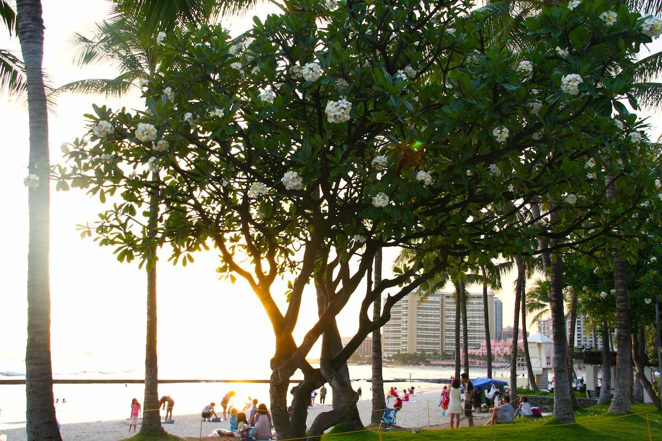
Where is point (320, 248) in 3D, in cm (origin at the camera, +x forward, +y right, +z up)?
(969, -17, -45)

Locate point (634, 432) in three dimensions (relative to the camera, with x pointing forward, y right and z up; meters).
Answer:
(13.81, 6.84, -4.78)

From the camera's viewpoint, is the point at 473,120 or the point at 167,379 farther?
the point at 167,379

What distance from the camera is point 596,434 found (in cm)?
1330

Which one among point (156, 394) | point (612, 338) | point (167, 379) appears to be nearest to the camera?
point (156, 394)

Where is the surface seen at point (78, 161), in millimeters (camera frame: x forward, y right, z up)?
(7379, -3047, 708)

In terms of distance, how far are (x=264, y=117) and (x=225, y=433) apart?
49.2 ft

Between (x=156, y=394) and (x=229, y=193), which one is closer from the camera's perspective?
(x=229, y=193)

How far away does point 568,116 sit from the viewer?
6.69m

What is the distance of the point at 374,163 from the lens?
6910 mm

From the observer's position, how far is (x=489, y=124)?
6.51 metres

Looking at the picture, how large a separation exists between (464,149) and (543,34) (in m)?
1.53

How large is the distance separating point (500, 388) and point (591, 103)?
30.1 meters

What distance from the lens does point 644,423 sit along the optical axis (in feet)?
51.3

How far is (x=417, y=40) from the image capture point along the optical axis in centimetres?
805

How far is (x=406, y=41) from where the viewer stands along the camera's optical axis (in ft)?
25.0

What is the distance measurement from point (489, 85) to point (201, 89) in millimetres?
3222

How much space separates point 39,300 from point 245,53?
6042 mm

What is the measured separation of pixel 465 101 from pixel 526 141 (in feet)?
4.38

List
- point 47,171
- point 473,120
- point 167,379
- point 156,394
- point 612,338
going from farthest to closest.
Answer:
point 167,379 > point 612,338 > point 156,394 > point 47,171 > point 473,120

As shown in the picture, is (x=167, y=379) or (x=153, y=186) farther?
(x=167, y=379)

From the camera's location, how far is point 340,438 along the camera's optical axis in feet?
43.2

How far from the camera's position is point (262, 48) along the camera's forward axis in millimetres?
6957
